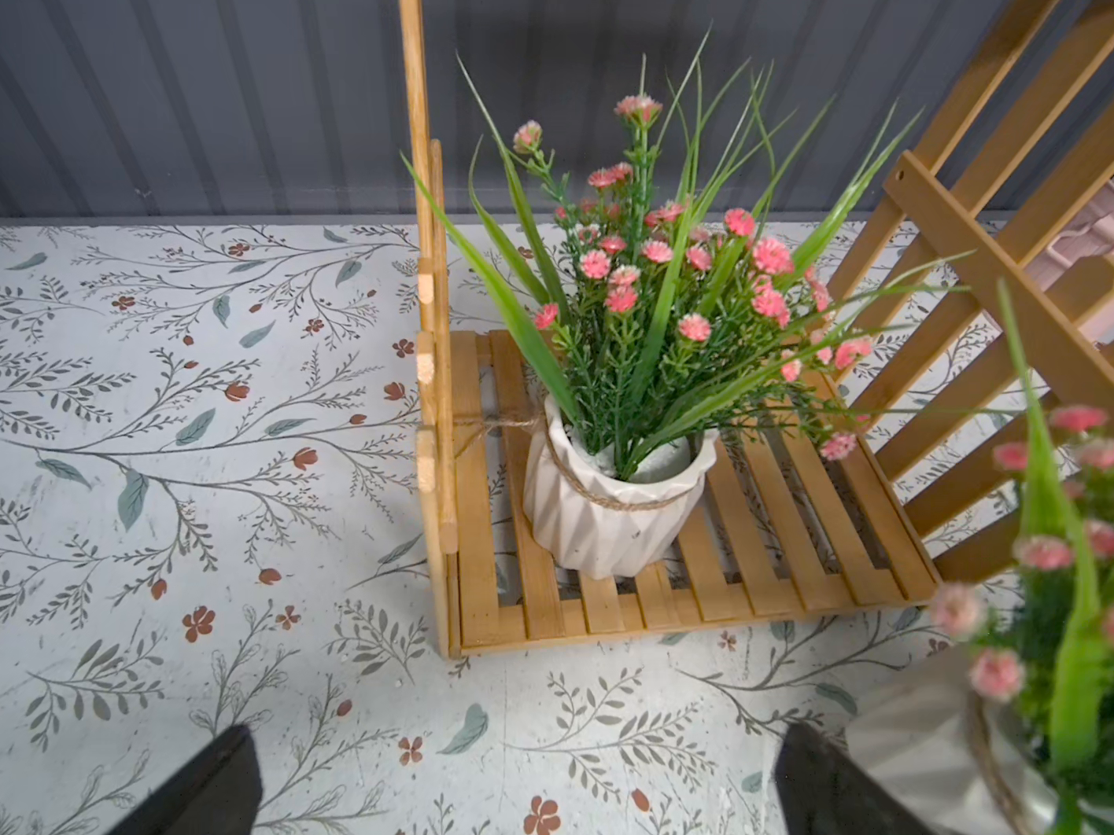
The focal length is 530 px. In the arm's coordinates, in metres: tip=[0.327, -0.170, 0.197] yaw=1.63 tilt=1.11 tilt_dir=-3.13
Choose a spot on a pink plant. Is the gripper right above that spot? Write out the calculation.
Pink plant: pixel (1042, 553)
Spot straight below the gripper: (476, 822)
Gap right in the image ~ 0.166 m
Gap up in the image ~ 0.055 m
Image right, in the arm's axes = (cos(yaw), sin(yaw)) = (cos(1.63), sin(1.63)) = (-0.059, 0.998)
Image up, in the arm's axes = (-sin(yaw), cos(yaw)) = (-0.998, -0.059)
Move = gap right * image right + gap up * image up = 0.166 * (-0.059, 0.998) + 0.055 * (-0.998, -0.059) = (-0.065, 0.162) m
New position = tip + move = (0.327, -0.170) + (-0.065, 0.162) = (0.262, -0.008) m
Length of the move = sqrt((-0.065)**2 + 0.162**2) = 0.175 m
Lined up (within 0.02 m)? 0.175 >= 0.02, so no
